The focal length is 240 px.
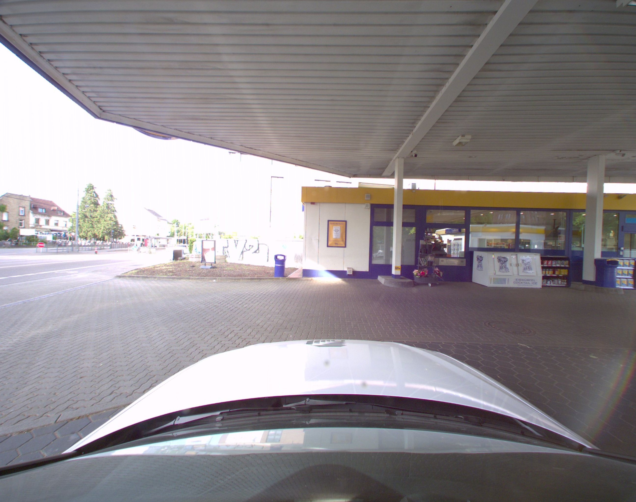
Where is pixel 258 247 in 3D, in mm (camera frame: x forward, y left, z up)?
(16480, 4450, 114)

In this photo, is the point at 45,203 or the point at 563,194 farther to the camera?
the point at 45,203

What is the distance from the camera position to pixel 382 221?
9.28 m

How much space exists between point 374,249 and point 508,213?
6320 mm

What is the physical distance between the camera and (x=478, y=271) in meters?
8.76

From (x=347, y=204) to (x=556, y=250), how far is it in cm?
818

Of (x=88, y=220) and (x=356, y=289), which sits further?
(x=88, y=220)

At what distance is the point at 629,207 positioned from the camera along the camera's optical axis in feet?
29.1

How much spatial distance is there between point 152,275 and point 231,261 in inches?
300

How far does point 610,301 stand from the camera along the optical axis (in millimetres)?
6514

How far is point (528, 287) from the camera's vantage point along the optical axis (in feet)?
27.1

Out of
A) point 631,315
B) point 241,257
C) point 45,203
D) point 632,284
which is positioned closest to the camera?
point 631,315

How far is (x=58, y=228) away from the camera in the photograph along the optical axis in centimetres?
6861

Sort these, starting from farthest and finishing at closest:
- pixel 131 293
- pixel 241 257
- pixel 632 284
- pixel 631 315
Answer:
pixel 241 257 > pixel 632 284 > pixel 131 293 > pixel 631 315

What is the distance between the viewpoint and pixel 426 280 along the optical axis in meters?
8.09

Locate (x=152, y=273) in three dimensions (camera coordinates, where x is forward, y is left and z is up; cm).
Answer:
(1112, 794, -112)

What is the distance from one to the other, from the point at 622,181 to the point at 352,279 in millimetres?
12732

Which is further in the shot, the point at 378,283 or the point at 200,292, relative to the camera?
the point at 378,283

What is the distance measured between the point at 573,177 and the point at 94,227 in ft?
284

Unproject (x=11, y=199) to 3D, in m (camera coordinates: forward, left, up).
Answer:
(58.04, 75.75, 12.15)

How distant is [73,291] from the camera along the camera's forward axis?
325 inches

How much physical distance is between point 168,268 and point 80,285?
383 centimetres

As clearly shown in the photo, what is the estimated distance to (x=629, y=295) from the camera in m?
7.27
